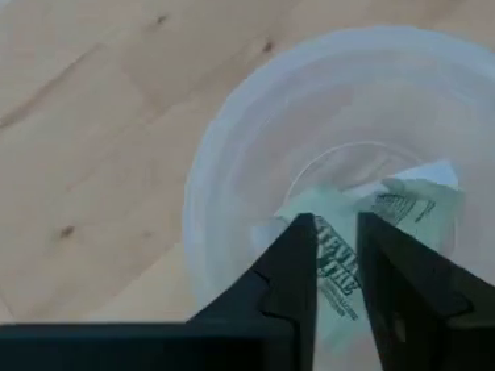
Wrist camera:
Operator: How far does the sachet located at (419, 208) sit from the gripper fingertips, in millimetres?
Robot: roughly 61 mm
